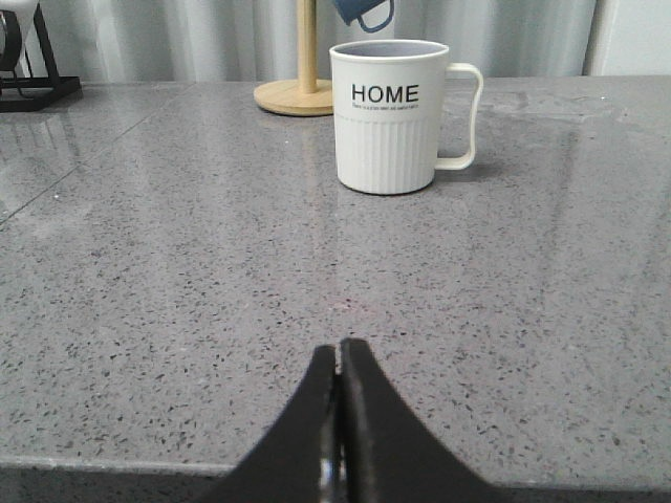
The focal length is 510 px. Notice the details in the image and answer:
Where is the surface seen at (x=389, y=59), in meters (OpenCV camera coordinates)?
(0.037, -0.117, 0.335)

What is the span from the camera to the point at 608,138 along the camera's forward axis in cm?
49.1

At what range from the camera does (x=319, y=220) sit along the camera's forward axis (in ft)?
1.15

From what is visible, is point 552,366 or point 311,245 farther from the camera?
point 311,245

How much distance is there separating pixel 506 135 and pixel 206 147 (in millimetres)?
290

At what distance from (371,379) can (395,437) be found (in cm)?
1.9

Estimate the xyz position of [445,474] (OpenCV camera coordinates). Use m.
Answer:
(0.014, 0.030, 0.066)

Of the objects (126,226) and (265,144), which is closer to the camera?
(126,226)

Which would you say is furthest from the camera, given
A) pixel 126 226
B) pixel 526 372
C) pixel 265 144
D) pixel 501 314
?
pixel 265 144

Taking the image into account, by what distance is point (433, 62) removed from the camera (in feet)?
1.13

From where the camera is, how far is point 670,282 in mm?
280

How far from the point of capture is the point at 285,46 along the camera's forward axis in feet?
2.44

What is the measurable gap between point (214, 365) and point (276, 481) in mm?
171

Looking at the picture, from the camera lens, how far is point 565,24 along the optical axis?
0.72m

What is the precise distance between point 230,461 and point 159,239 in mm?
180

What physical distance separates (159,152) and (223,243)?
0.20 metres

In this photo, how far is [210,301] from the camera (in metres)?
0.27

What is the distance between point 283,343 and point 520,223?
0.19m

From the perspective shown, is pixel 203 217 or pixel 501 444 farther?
pixel 203 217

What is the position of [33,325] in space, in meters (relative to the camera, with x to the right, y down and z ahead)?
(-0.147, 0.042, 0.255)

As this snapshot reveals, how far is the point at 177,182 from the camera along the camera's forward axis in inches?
16.25

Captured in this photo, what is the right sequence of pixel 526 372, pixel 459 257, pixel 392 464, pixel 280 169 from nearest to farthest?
pixel 392 464 < pixel 526 372 < pixel 459 257 < pixel 280 169

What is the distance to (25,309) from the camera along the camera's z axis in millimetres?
267
